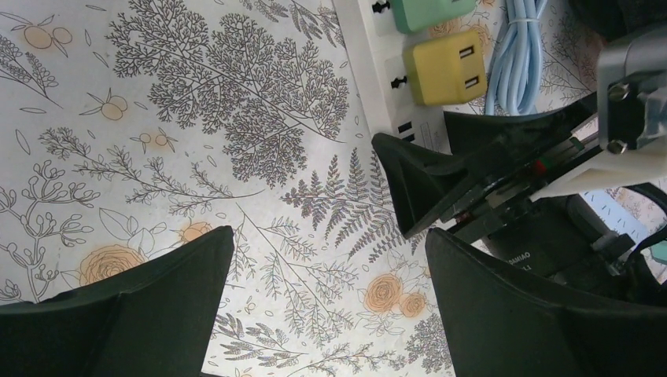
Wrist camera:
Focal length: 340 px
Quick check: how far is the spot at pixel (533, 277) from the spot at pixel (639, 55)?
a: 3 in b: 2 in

a

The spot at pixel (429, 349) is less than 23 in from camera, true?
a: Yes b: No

a

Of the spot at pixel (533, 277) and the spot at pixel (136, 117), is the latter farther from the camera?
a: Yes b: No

a

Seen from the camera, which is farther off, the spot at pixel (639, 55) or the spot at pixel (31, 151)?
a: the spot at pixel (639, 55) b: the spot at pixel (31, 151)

b

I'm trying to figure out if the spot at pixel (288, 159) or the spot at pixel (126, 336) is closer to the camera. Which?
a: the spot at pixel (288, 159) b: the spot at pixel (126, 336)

b

